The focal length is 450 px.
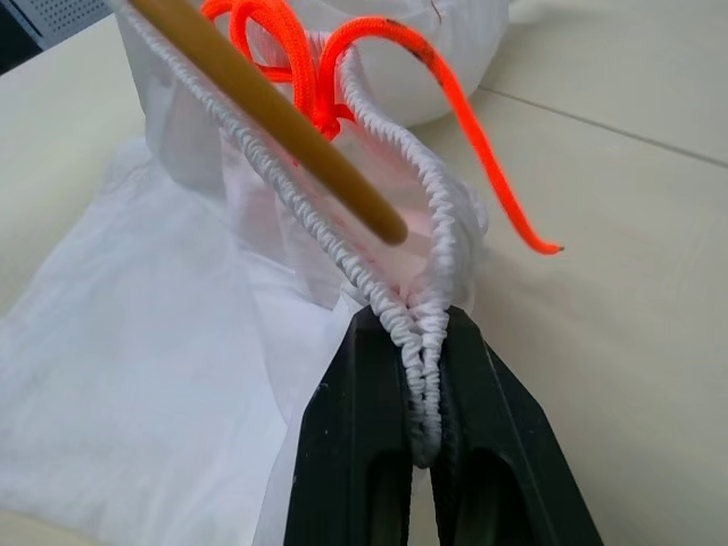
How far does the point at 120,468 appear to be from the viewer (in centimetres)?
18.7

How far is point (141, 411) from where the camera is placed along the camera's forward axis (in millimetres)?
203

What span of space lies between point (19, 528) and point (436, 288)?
209 millimetres

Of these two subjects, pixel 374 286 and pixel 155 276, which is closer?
pixel 374 286

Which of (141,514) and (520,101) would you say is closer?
(141,514)

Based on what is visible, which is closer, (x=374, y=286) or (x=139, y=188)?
(x=374, y=286)

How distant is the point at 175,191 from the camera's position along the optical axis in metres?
0.286

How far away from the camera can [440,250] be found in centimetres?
7.8

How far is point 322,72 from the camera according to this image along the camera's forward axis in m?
0.110

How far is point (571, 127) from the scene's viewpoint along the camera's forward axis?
25.4 centimetres

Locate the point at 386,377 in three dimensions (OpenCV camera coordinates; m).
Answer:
(0.004, 0.015, 0.063)

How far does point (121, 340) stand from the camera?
234mm

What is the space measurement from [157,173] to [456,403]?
308mm

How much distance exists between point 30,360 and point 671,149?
0.357 meters

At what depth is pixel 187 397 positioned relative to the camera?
202 millimetres

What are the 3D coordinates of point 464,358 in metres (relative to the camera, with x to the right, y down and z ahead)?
(0.016, 0.013, 0.066)

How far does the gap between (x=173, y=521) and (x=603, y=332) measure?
18.0 cm

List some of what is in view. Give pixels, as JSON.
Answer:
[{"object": "hanger", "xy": [267, 120]}]
